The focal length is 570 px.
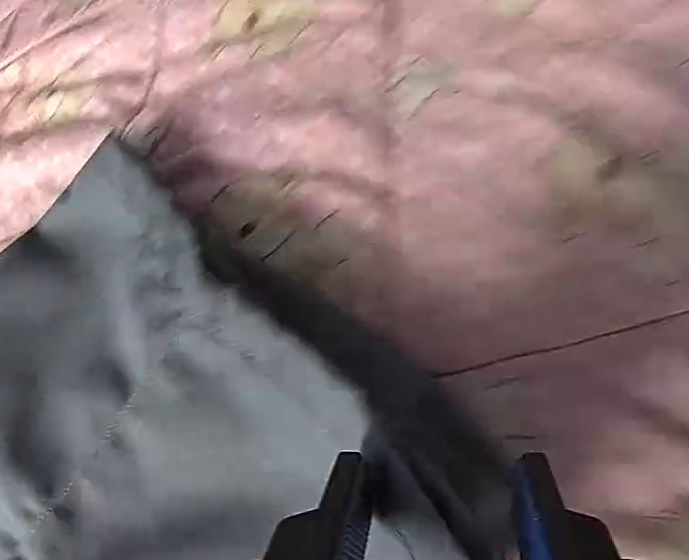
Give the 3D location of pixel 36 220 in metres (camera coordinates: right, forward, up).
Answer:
(-0.140, 0.227, 0.029)

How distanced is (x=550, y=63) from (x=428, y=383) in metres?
0.127

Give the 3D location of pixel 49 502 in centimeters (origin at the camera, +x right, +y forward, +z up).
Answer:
(-10.7, 16.8, -7.4)

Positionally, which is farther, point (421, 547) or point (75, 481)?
point (75, 481)

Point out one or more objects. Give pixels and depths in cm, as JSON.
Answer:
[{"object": "pink bear-print quilt", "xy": [676, 215], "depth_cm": 15.6}]

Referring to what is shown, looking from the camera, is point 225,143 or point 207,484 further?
point 225,143

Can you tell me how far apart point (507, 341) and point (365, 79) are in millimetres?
114

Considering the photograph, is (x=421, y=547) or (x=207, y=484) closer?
(x=421, y=547)

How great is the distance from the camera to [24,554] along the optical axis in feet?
0.536

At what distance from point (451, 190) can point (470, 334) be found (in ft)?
0.161

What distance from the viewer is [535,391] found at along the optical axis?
14.7cm

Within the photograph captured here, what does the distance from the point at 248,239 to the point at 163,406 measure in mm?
62

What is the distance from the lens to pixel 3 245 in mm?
230

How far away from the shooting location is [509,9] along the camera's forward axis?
0.206 m

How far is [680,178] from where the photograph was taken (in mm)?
161

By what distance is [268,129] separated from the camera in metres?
0.209

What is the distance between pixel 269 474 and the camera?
0.151 meters

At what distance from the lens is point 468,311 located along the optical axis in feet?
0.532
